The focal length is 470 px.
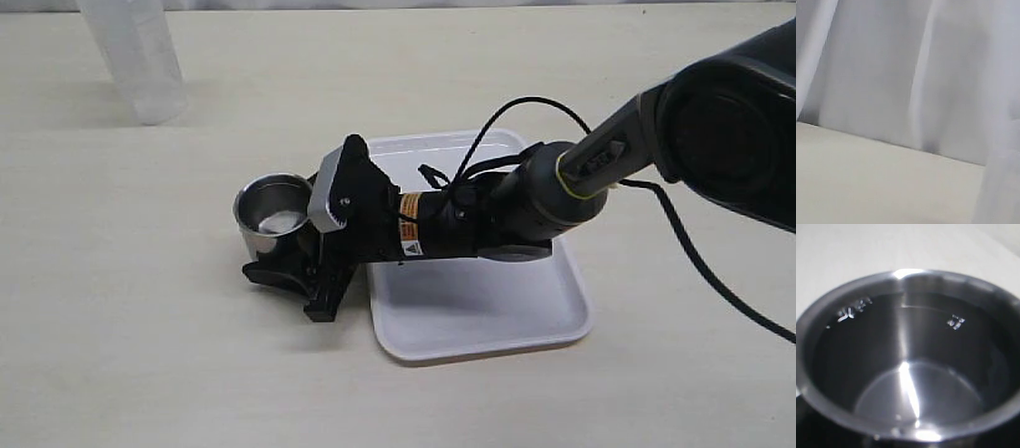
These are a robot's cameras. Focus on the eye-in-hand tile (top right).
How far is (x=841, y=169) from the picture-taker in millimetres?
680

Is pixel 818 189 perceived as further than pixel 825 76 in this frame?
No

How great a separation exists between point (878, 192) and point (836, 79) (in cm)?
18.3

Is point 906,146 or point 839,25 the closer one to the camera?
point 839,25

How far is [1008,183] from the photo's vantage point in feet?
1.580

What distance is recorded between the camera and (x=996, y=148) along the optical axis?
19.20 inches

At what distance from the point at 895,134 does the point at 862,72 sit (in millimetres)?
114

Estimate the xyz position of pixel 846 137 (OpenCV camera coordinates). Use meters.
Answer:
(-0.095, 0.040, 0.751)

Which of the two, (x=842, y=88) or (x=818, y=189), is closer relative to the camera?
(x=818, y=189)

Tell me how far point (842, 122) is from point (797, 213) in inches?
7.75

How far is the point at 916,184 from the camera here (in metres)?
0.679

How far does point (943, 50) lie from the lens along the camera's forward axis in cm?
65.9

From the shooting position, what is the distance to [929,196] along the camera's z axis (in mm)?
658

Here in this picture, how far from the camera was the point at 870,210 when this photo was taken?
2.025 ft

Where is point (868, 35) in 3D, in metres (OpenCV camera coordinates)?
(-0.056, -0.109, 0.668)

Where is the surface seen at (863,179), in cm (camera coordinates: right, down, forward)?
(-6.0, 9.2, 66.9)

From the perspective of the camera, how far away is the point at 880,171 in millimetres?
690

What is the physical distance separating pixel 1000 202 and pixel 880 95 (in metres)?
0.282

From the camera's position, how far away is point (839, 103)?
739 mm

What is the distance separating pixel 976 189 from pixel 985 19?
0.245 m

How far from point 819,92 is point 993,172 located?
34.5 centimetres
